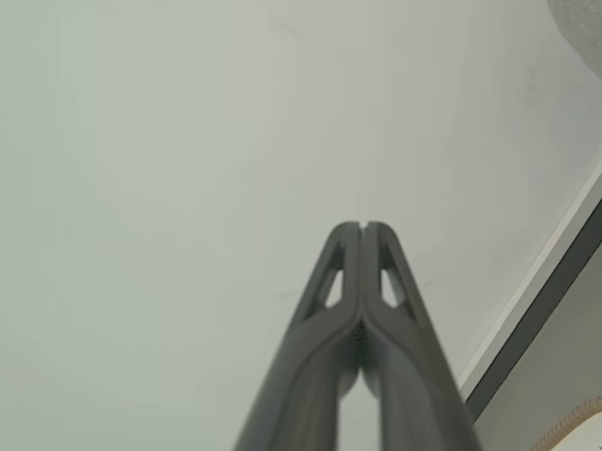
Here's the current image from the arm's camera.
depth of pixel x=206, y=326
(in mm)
approximately 723 millimetres
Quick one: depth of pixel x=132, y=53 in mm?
approximately 554 millimetres
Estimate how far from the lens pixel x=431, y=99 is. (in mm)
approximately 569 millimetres
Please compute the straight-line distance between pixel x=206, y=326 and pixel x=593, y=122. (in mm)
approximately 549 millimetres
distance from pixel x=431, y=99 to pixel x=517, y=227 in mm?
approximately 208 millimetres
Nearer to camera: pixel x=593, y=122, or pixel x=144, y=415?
pixel x=593, y=122
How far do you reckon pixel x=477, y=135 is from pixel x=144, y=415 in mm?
approximately 608 millimetres
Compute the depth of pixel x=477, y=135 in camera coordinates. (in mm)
approximately 587 millimetres
